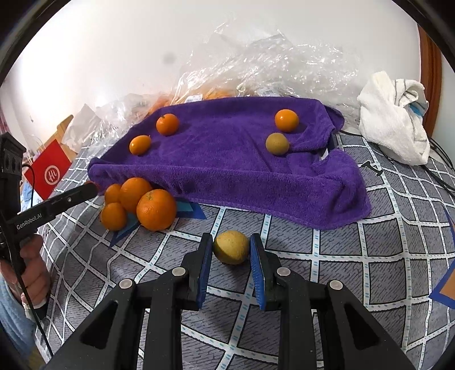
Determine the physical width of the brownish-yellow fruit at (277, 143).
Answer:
I'd estimate 2.7 cm.
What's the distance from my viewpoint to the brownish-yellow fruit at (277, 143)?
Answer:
Close to 18.3 cm.
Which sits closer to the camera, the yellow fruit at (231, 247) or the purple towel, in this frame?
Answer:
The yellow fruit, I think.
